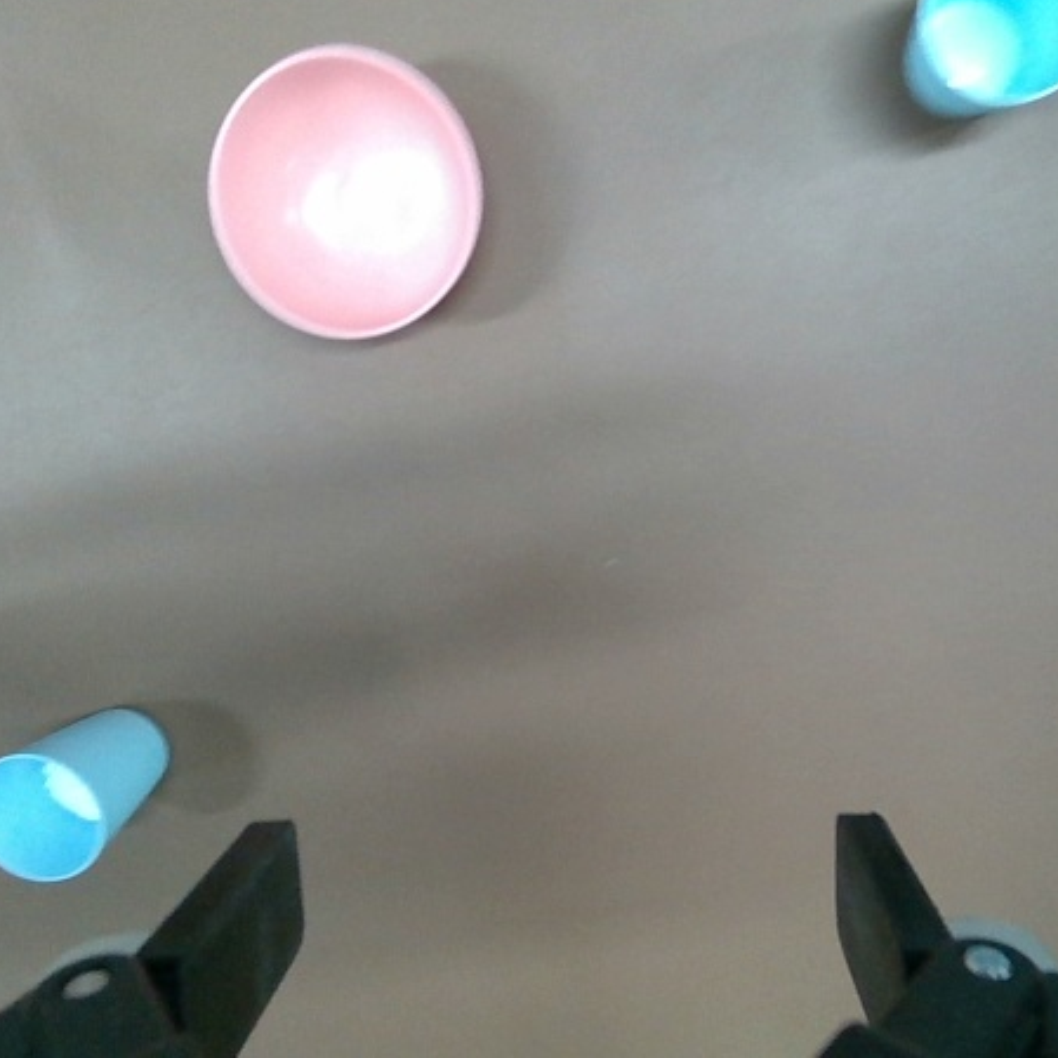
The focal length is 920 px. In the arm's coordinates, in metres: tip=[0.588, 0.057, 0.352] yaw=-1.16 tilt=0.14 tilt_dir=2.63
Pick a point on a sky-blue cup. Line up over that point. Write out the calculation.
Sky-blue cup: pixel (1016, 10)
Spot straight below the gripper: (676, 478)
Error right in the picture ≈ 0.165 m
Error up in the picture ≈ 0.230 m
Picture right, in the arm's axes = (cos(yaw), sin(yaw)) = (cos(-1.16), sin(-1.16)) = (0.399, -0.917)
Picture up, in the arm's axes = (-sin(yaw), cos(yaw)) = (0.917, 0.399)
Move = error right · picture right + error up · picture up = 0.165 · (0.399, -0.917) + 0.230 · (0.917, 0.399) = (0.277, -0.060) m
Goal = tip + move = (0.588, 0.057) + (0.277, -0.060) = (0.865, -0.003) m
Length of the move = √(0.277² + (-0.060)²) = 0.283 m
Already lined up (within 0.02 m)? 0.283 ≥ 0.02, so no
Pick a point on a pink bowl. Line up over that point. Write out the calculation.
Pink bowl: pixel (347, 168)
Spot straight below the gripper: (676, 478)
Error right in the picture ≈ -0.169 m
Error up in the picture ≈ 0.166 m
Picture right, in the arm's axes = (cos(yaw), sin(yaw)) = (cos(-1.16), sin(-1.16)) = (0.399, -0.917)
Picture up, in the arm's axes = (-sin(yaw), cos(yaw)) = (0.917, 0.399)
Move = error right · picture right + error up · picture up = -0.169 · (0.399, -0.917) + 0.166 · (0.917, 0.399) = (0.085, 0.221) m
Goal = tip + move = (0.588, 0.057) + (0.085, 0.221) = (0.673, 0.278) m
Length of the move = √(0.085² + 0.221²) = 0.237 m
Already lined up (within 0.02 m)? 0.237 ≥ 0.02, so no
